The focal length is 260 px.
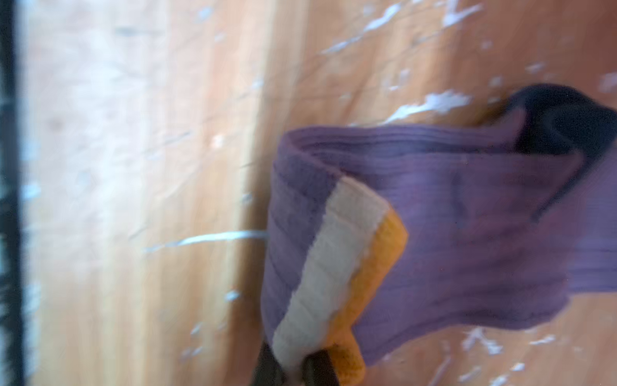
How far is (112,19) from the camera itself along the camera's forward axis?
6.0cm

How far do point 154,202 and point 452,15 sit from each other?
0.117 meters

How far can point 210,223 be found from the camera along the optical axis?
82 mm

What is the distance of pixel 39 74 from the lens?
0.191ft

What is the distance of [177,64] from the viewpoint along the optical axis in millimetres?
68

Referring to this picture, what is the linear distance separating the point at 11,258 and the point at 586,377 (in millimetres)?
367

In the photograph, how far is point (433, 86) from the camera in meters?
0.100

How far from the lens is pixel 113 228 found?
0.238 feet

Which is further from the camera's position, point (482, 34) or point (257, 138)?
point (482, 34)

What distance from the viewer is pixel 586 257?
6.14 inches

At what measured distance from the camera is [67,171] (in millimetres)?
65

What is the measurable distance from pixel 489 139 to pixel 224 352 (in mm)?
129

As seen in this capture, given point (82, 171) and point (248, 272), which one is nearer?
point (82, 171)

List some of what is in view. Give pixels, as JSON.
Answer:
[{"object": "purple sock", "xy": [473, 224]}]

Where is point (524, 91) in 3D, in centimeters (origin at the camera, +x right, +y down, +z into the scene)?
(9.1, -4.0, 11.5)

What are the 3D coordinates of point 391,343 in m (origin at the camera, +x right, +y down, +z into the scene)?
(0.038, 0.065, 0.125)

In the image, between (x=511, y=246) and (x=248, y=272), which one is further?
(x=511, y=246)

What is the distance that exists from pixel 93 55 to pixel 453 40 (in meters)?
0.114
